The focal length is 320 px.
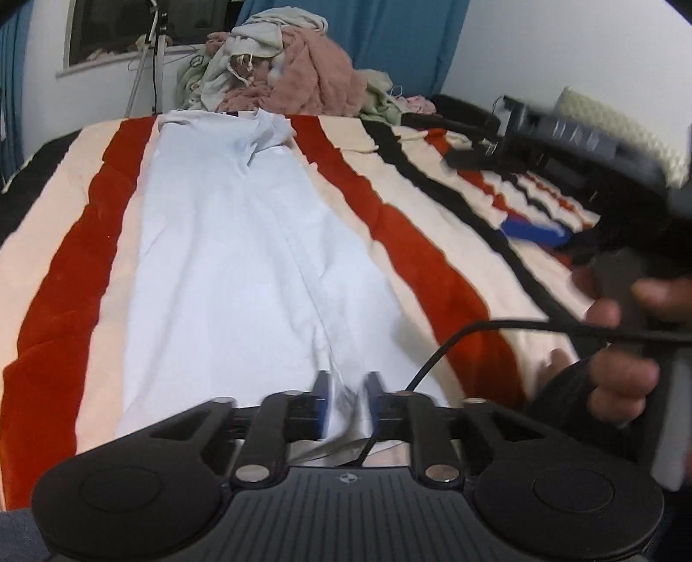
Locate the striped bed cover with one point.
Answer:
(432, 241)

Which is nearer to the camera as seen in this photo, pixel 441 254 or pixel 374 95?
pixel 441 254

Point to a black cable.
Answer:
[505, 324]

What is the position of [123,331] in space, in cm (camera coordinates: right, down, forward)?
(-17.5, 3.7, 20.7)

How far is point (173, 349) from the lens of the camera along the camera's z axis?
0.199 meters

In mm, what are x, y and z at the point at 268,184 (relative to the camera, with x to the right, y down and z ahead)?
(-100, -127, 398)

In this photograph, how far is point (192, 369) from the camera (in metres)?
0.191

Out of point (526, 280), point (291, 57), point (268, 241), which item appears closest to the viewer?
point (268, 241)

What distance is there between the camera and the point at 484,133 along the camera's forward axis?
152.1 centimetres

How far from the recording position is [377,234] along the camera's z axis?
1.280 feet

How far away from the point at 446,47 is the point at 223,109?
5.287 ft

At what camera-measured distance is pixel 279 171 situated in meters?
0.440

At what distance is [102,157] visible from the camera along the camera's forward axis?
0.402 m

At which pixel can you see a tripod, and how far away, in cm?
(159, 65), 101.7 cm

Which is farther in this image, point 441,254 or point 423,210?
point 423,210

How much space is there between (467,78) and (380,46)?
0.608 meters

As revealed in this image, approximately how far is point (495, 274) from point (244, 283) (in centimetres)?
31.3

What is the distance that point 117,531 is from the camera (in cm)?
3.2

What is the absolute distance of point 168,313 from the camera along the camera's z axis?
0.219 metres

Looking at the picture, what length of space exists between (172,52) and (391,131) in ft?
4.405
